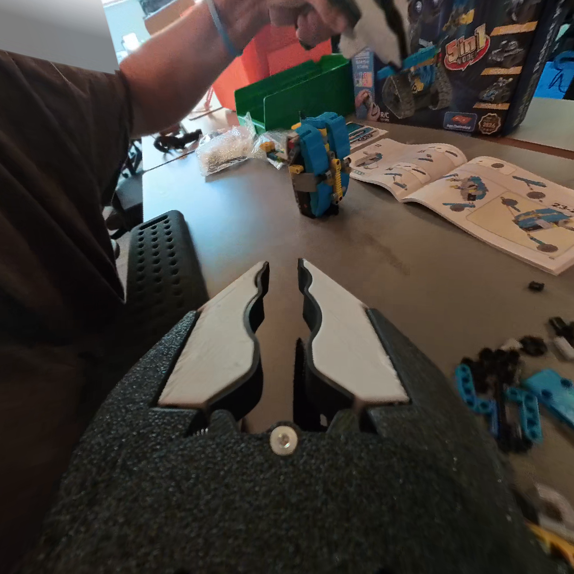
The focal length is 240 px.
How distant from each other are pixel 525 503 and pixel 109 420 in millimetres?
206

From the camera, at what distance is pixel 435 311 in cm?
22.3

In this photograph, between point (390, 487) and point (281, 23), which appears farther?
point (281, 23)

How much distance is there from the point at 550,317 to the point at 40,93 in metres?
0.502

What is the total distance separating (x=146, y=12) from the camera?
4.125 m

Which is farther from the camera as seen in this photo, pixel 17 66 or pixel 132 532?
pixel 17 66

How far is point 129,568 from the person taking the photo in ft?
0.120

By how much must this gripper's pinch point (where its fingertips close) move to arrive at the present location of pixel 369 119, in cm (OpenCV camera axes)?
(19.0, -37.0, 40.2)

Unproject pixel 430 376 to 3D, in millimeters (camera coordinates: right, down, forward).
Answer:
(41, 26, 69)

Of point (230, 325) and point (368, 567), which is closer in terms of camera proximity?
point (368, 567)

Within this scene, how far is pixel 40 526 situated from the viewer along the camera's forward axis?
19.8 centimetres

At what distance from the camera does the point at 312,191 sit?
12.74 inches

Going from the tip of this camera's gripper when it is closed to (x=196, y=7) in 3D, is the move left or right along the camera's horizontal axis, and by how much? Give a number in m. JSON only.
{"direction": "left", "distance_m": 0.108}

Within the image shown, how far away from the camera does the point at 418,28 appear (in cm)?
37.9

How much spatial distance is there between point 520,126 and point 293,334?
1.671 ft

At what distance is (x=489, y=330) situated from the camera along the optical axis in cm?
20.1

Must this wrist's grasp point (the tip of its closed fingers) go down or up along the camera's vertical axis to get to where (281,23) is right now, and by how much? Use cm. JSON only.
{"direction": "up", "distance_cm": 32.3}

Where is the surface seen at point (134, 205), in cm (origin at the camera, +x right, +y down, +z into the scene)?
(-70.4, -37.7, 111.5)

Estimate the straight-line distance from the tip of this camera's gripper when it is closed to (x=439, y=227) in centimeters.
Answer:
23.8

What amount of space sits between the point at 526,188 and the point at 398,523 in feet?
1.299

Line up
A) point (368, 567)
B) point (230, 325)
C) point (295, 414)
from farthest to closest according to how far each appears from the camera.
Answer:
point (295, 414) → point (230, 325) → point (368, 567)

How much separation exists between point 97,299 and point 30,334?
0.067 metres

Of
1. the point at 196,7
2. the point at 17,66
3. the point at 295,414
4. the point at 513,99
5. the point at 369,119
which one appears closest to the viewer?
the point at 295,414

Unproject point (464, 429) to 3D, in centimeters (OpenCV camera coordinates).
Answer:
(4.2, 3.4, 5.7)

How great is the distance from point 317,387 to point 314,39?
1.385 feet

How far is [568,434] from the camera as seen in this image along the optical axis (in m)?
0.150

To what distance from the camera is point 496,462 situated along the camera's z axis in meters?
0.147
